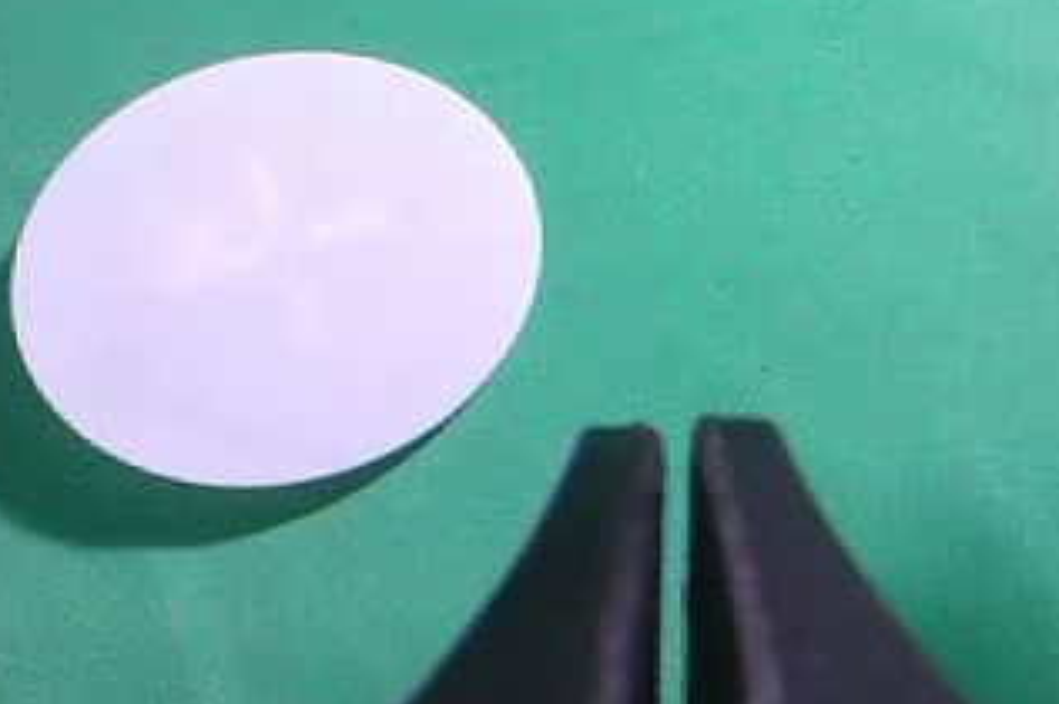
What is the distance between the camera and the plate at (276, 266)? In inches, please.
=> about 14.9 inches
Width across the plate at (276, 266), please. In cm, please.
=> about 11.9 centimetres
